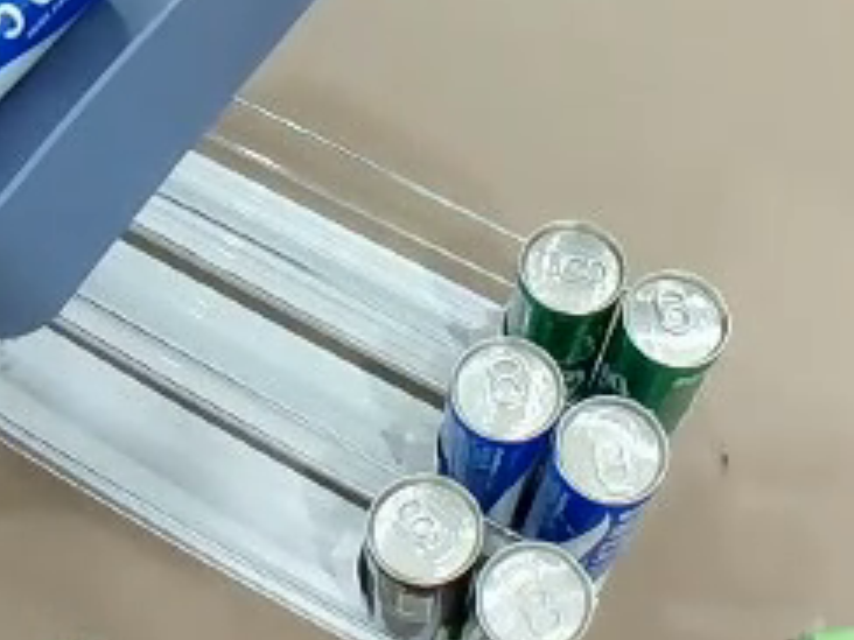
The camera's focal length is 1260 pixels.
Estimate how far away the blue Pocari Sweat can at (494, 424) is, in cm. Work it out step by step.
Actual span ≈ 4.6 cm
Edge pixels: (448, 407), (546, 444)
Span in pixels = √((546 - 448)² + (444 - 407)²) = 105 px
Distance from the camera = focal length · actual span / span in pixels = 1260 · 4.6 / 105 = 55.2 cm
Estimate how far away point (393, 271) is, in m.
0.743
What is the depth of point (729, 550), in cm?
67.8
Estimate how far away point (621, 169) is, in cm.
80.0
